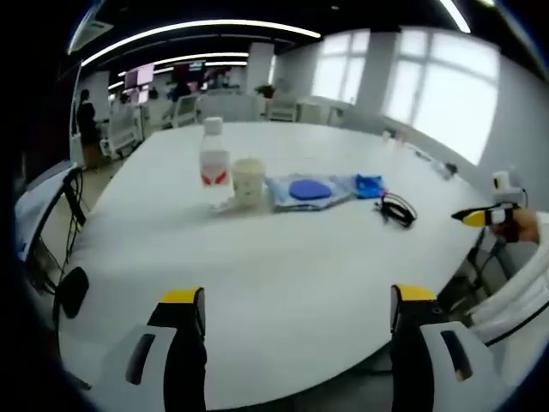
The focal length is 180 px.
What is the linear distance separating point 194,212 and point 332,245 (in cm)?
27.6

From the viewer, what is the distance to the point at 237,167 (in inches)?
12.99

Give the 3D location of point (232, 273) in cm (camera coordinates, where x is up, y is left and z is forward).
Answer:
(-9.0, 8.8, 24.4)

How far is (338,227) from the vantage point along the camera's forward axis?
0.360 metres

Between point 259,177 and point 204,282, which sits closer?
point 204,282

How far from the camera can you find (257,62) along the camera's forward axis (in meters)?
4.024

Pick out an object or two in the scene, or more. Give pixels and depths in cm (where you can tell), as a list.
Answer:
- cup [247, 180]: 32.2 cm
- cable [397, 209]
- flat bag [309, 190]: 42.7 cm
- small pack [370, 184]: 50.7 cm
- bottle [214, 161]: 27.3 cm
- counter [283, 275]: 25.7 cm

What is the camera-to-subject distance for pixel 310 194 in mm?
419

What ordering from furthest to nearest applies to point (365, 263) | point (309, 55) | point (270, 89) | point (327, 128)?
point (309, 55) → point (270, 89) → point (327, 128) → point (365, 263)

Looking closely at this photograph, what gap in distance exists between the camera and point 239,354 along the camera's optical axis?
0.512ft

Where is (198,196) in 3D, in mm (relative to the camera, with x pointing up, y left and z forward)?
(35, 211, 372)

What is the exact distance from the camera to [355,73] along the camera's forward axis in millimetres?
2521

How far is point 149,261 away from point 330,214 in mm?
366

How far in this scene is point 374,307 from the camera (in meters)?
0.225

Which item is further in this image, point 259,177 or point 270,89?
point 270,89

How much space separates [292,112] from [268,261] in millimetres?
3346

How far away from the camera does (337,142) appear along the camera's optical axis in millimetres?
872

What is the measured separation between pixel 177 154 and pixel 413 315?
2.363 ft
